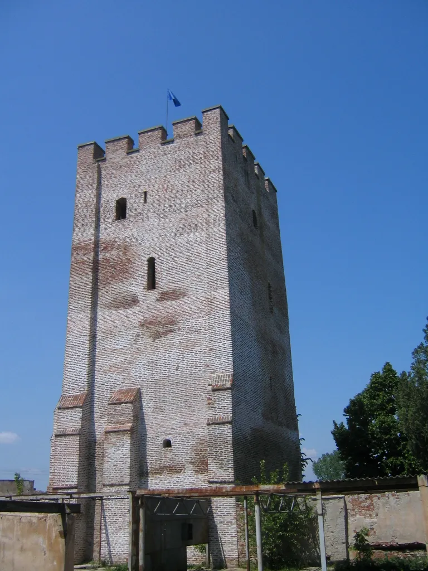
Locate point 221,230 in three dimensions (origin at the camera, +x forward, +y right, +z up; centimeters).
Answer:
(1727, 24, 172)

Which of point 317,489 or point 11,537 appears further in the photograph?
point 317,489

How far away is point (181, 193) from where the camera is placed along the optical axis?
60.8 ft

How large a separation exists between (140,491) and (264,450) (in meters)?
4.71

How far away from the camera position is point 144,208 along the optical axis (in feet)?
62.2

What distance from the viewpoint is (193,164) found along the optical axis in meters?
18.7

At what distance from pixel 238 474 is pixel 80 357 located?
6.30 meters

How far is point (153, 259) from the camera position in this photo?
18.1 meters

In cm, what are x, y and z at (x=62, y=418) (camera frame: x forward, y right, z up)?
(1672, -458, -402)

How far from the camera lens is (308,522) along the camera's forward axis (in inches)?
556

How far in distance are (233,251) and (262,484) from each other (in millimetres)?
7017

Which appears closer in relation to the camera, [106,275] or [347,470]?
[106,275]

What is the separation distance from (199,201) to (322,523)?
10518mm

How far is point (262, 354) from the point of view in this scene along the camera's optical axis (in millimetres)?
18422

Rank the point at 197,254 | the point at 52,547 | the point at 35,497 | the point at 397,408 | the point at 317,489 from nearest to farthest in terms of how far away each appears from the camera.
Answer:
1. the point at 52,547
2. the point at 317,489
3. the point at 35,497
4. the point at 197,254
5. the point at 397,408

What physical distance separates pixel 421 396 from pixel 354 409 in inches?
165

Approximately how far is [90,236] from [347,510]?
11903 mm

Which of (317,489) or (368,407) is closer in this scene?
(317,489)

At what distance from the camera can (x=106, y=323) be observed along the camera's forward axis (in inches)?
702

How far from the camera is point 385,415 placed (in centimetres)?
2398

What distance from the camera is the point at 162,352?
1659 cm

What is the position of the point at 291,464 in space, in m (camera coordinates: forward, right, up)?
(19.30, 2.70, -6.26)

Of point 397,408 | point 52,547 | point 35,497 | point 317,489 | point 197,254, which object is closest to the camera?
point 52,547
